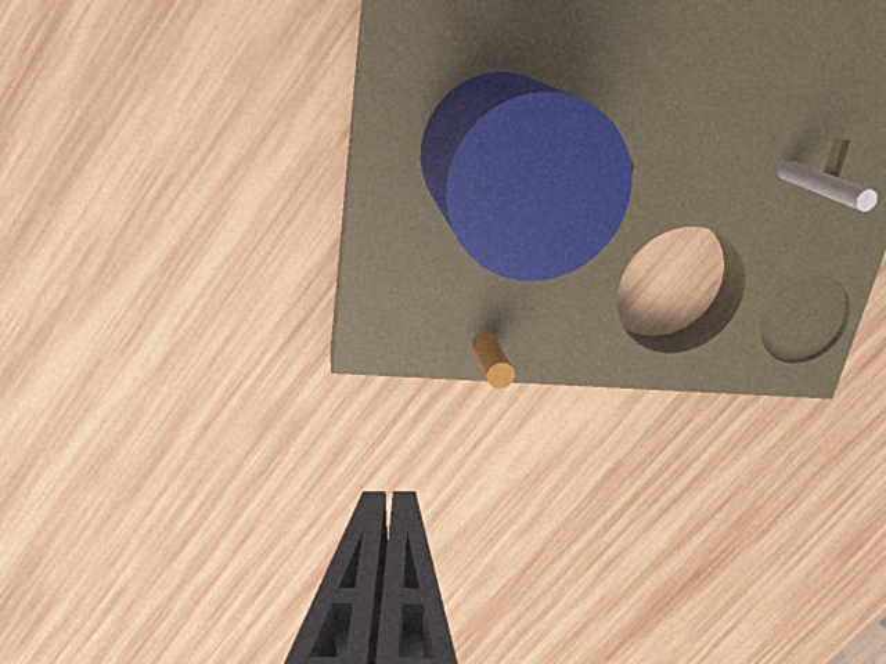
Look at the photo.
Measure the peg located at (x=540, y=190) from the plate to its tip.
About 5 cm
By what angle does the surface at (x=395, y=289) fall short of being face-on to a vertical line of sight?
About 0 degrees
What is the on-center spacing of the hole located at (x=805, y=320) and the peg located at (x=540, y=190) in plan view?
About 13 cm
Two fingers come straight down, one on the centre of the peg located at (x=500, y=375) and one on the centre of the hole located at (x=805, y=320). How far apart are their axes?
About 12 cm
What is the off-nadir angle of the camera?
About 25 degrees
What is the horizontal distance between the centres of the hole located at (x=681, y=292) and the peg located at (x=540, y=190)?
About 8 cm
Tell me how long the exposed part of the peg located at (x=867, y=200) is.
About 4 cm
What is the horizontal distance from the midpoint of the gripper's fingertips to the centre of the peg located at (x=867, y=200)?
About 15 cm
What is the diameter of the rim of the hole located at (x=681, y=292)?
About 5 cm
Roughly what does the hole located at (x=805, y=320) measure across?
About 4 cm
